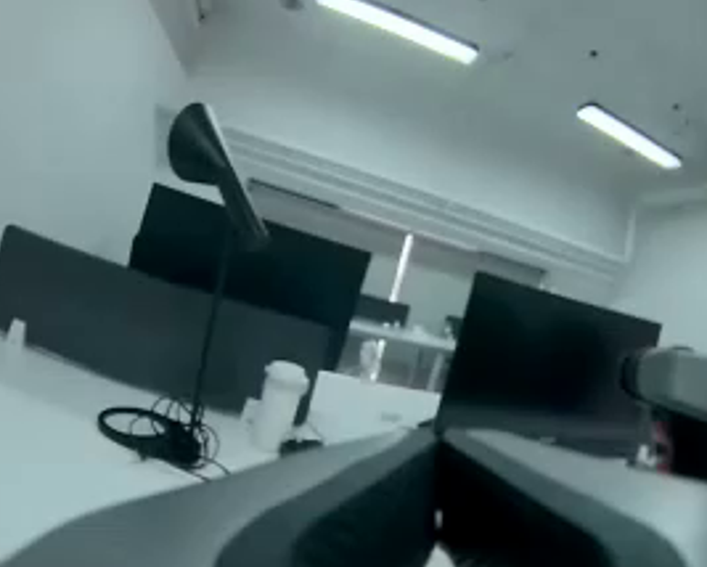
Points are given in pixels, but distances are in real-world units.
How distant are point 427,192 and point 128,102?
8.499 feet

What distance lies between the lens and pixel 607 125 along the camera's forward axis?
2.70 m

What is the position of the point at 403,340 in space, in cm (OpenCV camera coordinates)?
(44.9, 52.5, 361.5)

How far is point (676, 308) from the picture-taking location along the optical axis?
3308 millimetres

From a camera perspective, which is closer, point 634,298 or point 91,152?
point 91,152

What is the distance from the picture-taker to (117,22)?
2.03 metres

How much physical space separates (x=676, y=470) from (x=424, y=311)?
415.7 cm

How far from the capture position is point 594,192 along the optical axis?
4.09 metres

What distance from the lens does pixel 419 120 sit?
3778 millimetres

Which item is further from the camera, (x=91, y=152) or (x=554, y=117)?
(x=554, y=117)

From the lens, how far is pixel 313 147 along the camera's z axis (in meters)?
3.64

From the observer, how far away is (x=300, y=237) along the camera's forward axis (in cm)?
109.6

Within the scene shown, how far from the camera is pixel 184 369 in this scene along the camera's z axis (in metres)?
0.91

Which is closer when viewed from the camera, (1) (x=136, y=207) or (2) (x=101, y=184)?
(2) (x=101, y=184)

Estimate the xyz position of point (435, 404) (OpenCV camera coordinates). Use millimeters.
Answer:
(305, 470, 1492)

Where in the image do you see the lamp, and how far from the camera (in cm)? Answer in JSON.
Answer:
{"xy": [210, 160], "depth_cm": 70.4}

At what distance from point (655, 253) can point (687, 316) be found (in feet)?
2.99

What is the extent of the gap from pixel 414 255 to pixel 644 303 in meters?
2.69
